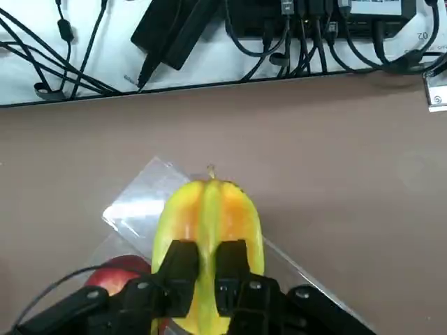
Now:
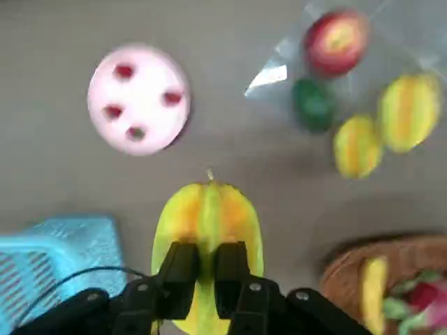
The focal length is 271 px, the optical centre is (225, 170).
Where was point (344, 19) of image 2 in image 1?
[124, 279]
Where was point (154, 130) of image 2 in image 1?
out of view
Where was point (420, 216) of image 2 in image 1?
out of view
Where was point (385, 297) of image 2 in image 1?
out of view
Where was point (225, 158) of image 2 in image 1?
out of view
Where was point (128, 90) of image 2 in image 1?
out of view
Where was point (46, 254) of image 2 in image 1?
out of view
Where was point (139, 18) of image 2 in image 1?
out of view
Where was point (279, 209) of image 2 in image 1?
out of view
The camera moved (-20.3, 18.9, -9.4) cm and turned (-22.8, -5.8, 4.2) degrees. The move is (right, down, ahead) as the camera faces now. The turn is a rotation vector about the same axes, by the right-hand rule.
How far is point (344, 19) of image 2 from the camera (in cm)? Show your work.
Same point in image 1: (124, 279)
Lens distortion: small
With the camera's turn undone = (124, 279) rotated by (22.8, 5.8, -4.2) degrees = (164, 170)
Shift in x = 164 - 344 = -180 px
Pixels from centre = 164 - 225 = -61 px
Depth = (focal length × move right - pixels from centre × move ahead) / shift = (271 × (-20.3) - (-61) × (-9.4)) / (-180) = (-5501.3 - 573.4) / (-180) = -6074.7 / (-180) = 33.7 cm
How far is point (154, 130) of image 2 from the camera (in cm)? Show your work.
Same point in image 1: out of view, so can't triangulate
Estimated depth ≈ 55.1 cm
